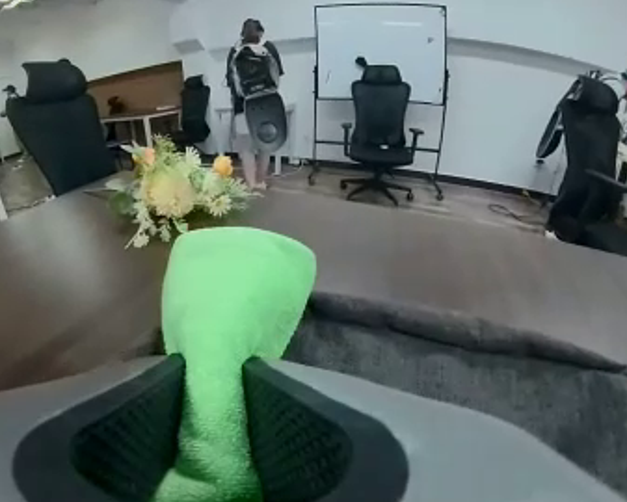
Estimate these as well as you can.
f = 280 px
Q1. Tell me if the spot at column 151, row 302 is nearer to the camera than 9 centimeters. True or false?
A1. False.

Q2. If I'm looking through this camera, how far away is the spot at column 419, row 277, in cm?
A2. Estimated at 29.2 centimeters.

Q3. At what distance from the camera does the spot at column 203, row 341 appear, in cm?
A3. The camera is 9.7 centimeters from the spot at column 203, row 341.

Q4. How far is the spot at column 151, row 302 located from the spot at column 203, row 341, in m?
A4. ~0.156 meters

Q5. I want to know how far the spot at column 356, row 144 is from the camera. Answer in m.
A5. Somewhere near 2.442 meters.

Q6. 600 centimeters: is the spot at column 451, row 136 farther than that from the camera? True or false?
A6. False.

